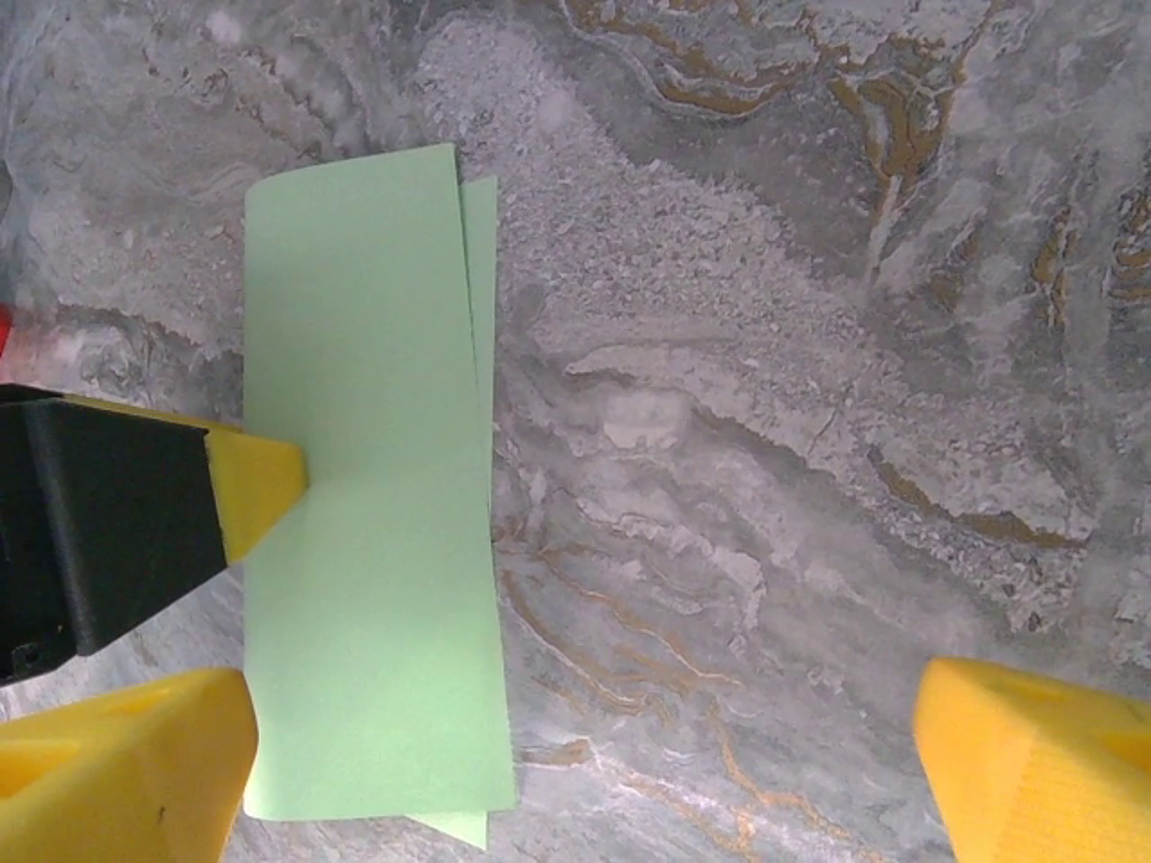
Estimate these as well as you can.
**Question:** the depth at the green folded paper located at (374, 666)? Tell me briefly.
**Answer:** Approximately 0.228 m.

